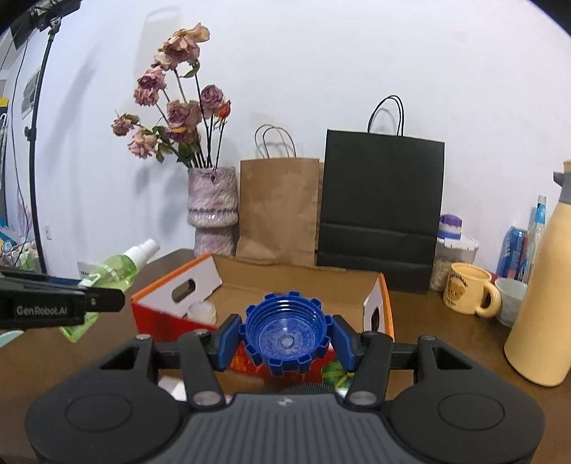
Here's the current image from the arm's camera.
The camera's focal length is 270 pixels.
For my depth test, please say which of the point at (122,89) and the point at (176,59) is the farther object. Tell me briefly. The point at (122,89) lies farther out.
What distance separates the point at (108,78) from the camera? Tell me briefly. Somewhere near 69.9 cm.
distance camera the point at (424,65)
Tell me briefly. Depth: 46.0 cm.
